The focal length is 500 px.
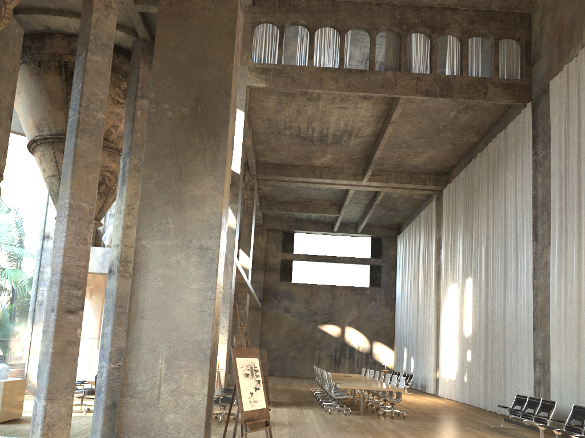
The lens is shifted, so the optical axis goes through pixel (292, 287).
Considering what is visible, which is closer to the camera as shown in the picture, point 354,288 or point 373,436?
point 373,436

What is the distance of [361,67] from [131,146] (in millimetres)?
16276

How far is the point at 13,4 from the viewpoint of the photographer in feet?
17.6

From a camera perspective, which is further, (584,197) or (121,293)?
(584,197)

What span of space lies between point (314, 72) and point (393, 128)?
437 cm

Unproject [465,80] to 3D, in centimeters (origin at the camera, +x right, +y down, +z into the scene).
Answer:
(487, -580, 1411)

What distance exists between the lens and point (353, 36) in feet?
63.3

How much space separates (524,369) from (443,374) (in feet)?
21.9

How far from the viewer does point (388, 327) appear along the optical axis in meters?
30.0

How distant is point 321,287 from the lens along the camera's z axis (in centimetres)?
3025

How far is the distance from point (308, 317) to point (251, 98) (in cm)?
1628

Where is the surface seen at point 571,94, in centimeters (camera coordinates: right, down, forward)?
(650, -447, 1169)

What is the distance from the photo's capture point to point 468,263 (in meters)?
17.9

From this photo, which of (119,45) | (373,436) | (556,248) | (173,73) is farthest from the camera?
(556,248)

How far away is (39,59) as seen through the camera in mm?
8150

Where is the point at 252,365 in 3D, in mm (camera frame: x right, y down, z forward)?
(-529, 1040, 6593)

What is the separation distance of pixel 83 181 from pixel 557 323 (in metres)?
10.6

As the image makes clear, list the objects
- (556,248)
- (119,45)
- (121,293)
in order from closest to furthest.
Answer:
(121,293) → (119,45) → (556,248)

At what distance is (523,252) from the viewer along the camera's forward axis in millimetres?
13656

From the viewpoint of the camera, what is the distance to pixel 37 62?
8184mm

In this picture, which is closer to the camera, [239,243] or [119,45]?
[119,45]

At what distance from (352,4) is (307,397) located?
12125mm

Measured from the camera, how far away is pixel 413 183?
2129 cm
